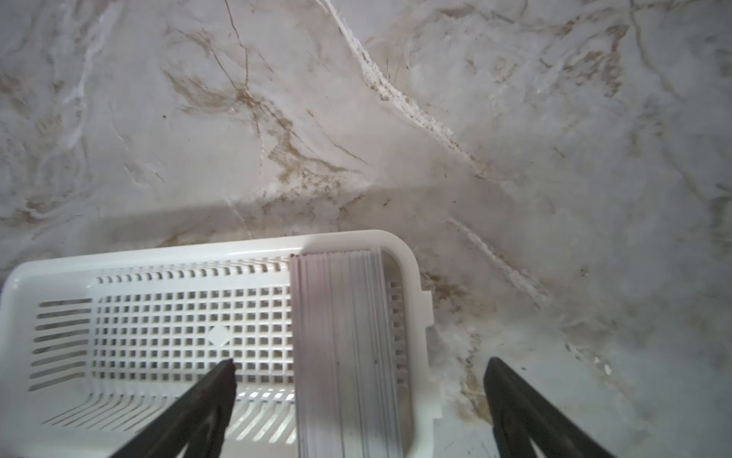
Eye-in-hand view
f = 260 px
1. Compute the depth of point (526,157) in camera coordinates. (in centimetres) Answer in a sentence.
Looking through the camera, point (526,157) is about 15.3cm away.
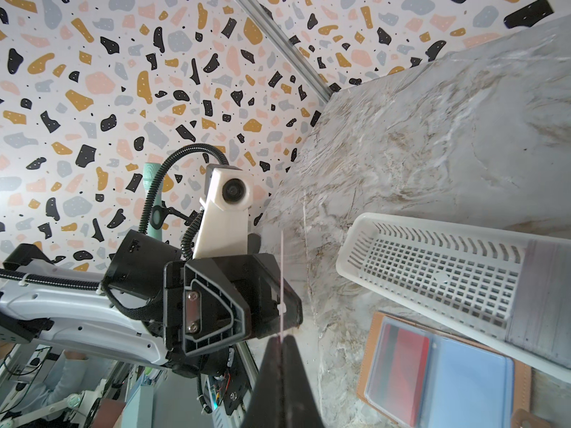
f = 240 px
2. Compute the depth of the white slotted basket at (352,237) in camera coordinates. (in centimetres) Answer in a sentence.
Looking through the camera, the white slotted basket at (352,237) is about 40.3cm away.
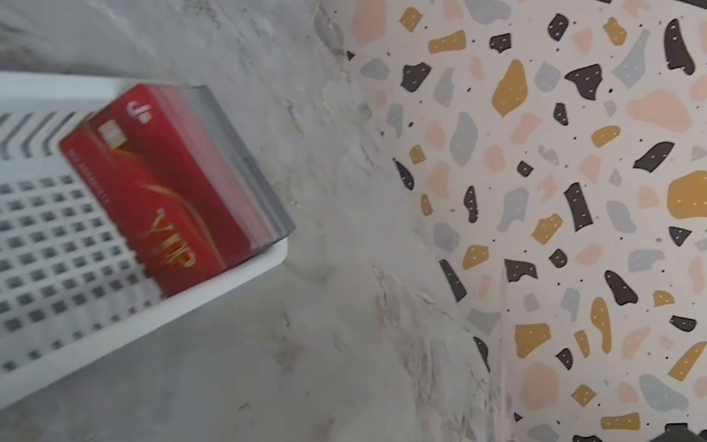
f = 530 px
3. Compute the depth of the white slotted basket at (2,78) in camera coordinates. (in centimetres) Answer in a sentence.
Looking through the camera, the white slotted basket at (2,78) is about 25.6cm away.
